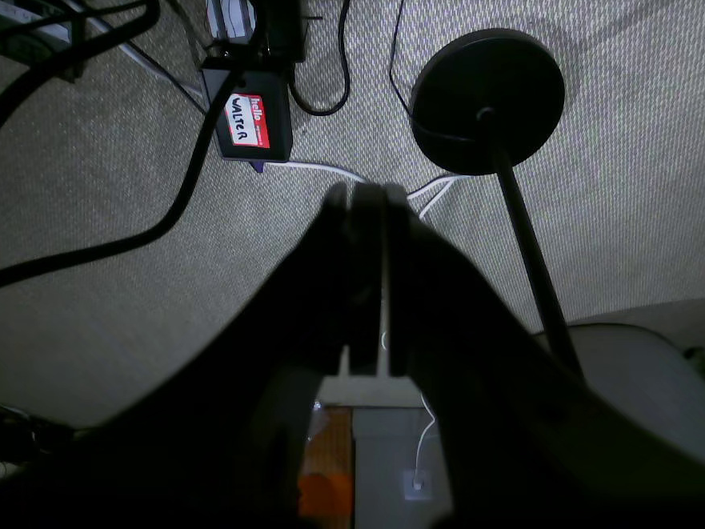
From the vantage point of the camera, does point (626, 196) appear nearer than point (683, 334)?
Yes

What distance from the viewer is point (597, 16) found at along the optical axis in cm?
53.9

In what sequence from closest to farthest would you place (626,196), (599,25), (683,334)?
(599,25)
(626,196)
(683,334)

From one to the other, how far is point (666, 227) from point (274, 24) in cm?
77.7

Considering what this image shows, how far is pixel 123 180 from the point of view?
773 millimetres

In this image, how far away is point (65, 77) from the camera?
0.640m

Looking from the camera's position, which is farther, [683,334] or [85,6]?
[683,334]

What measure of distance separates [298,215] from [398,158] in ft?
0.725

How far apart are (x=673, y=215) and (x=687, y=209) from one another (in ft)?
0.081

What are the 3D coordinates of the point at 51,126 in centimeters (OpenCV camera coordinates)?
(-46.7, -21.6, 69.9)

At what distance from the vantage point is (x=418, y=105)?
2.045 feet

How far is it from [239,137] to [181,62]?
13.2 cm

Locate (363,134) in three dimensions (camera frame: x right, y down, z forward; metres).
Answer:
(0.019, -0.204, 0.681)

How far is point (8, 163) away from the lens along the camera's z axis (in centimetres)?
75.6

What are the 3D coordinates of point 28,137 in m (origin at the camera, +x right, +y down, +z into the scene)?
(-0.514, -0.203, 0.715)

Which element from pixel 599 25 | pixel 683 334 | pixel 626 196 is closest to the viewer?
pixel 599 25

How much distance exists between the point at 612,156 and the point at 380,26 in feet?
1.420

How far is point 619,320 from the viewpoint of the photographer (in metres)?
1.026

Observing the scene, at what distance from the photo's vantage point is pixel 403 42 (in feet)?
1.895

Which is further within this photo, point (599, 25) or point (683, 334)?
point (683, 334)

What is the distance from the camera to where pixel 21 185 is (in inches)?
31.00

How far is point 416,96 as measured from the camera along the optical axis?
616mm

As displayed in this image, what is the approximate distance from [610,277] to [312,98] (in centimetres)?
72.0
